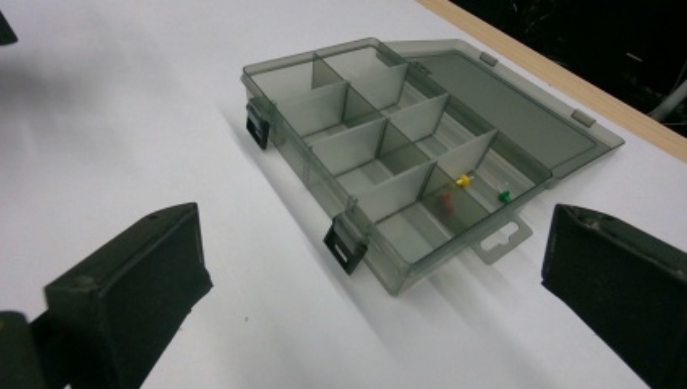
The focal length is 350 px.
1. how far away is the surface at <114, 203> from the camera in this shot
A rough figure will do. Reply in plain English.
Along the camera's viewing axis, the surface at <114, 203> is 225 mm out.
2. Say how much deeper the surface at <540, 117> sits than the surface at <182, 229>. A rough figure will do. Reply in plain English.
The depth gap between the surface at <182, 229> and the farther surface at <540, 117> is 253 mm.
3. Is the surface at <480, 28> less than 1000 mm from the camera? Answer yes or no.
Yes
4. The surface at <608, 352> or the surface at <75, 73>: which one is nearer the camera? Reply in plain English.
Between the surface at <608, 352> and the surface at <75, 73>, the one closer to the camera is the surface at <608, 352>.
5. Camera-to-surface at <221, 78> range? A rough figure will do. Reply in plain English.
The image puts the surface at <221, 78> at a depth of 324 mm.
